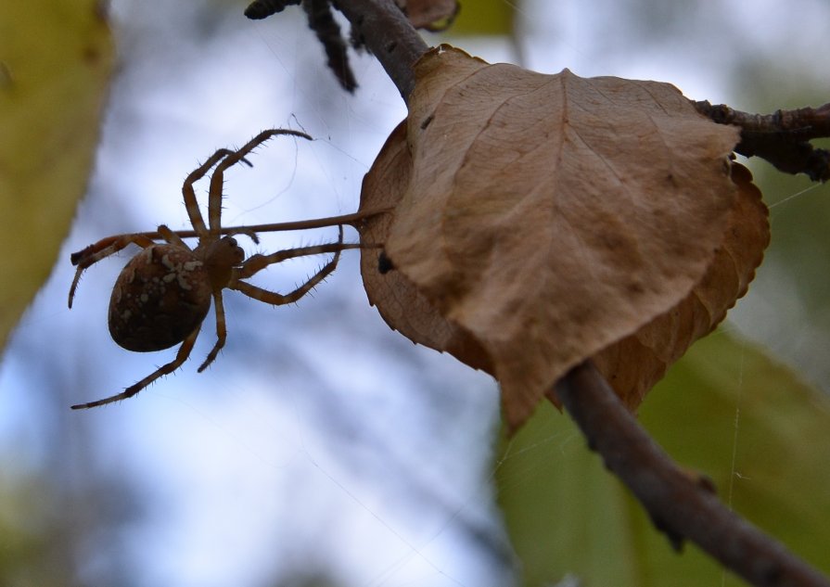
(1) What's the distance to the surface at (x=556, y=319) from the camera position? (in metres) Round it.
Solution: 0.12 m.
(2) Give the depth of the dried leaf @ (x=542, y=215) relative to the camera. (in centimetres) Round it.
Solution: 13 cm.
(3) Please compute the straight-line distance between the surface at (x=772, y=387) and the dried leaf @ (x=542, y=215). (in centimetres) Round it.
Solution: 6 cm.
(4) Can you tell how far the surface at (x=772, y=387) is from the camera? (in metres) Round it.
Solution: 0.17 m.
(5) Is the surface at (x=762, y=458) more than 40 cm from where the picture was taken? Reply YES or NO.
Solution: NO.
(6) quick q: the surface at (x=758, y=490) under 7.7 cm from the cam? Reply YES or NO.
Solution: NO.
